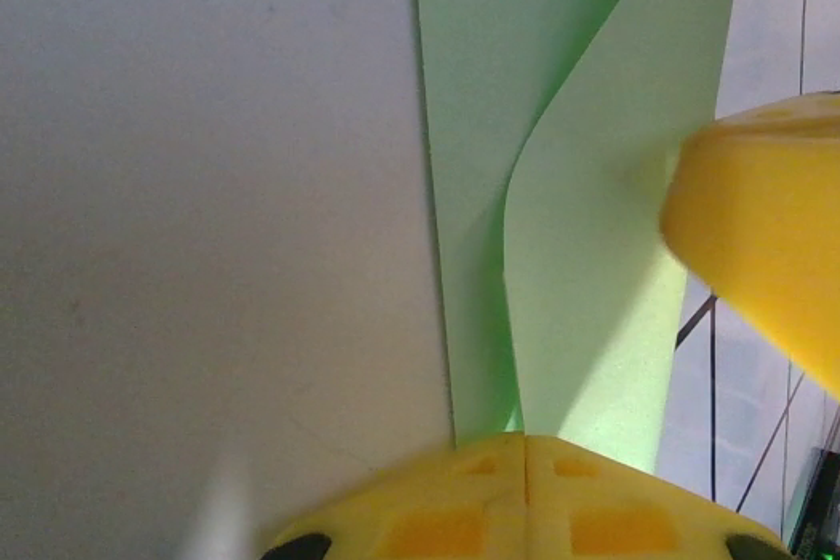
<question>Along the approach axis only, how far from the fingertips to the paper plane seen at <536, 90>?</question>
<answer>3.1 cm.</answer>
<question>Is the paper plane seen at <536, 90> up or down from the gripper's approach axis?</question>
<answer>Up.</answer>
